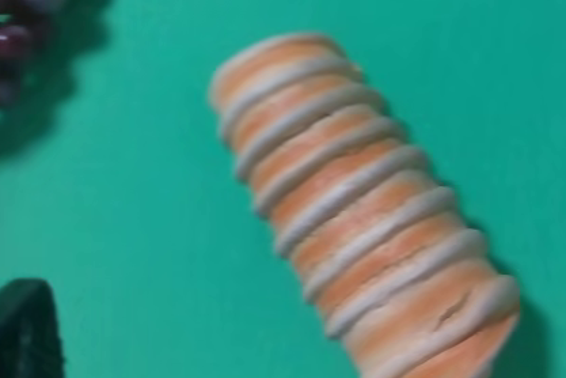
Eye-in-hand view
my fingertips and the loaf, less than 7.4 centimeters apart? Return JSON. Answer: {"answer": false}
